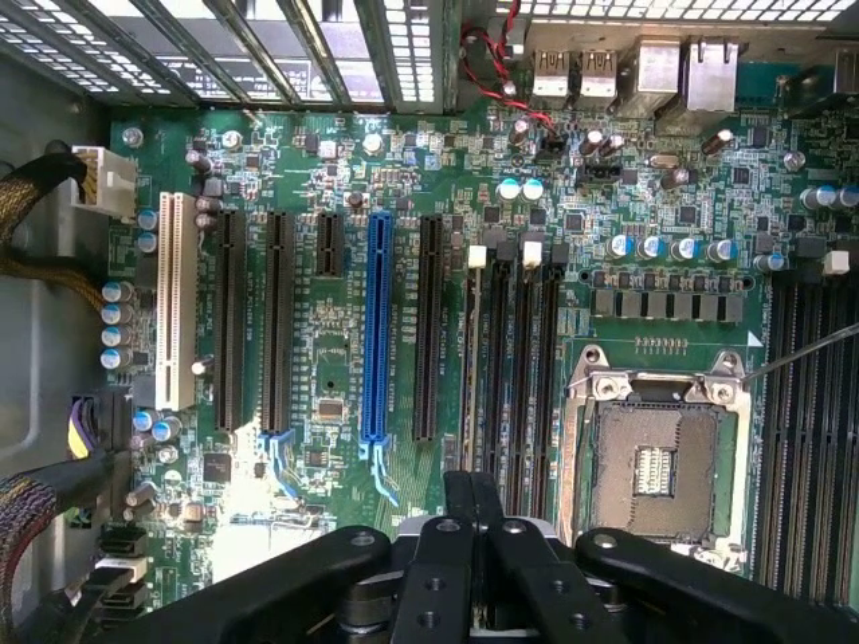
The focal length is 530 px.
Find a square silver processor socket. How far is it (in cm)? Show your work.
Pixel: (659, 463)
Endpoints: (563, 438), (748, 452)
Size in the image = √((748 − 563)² + (452 − 438)²) = 186 px
Real size ≈ 7.6 cm
Depth = focal length × real size / size in the image = 530 × 7.6 / 186 = 21.7 cm
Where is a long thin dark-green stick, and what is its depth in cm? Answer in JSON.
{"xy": [473, 374], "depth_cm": 21.3}
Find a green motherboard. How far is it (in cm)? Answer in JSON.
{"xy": [324, 349], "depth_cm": 22.0}
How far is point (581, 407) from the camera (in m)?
0.22
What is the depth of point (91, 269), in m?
0.21
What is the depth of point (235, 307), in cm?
21.4
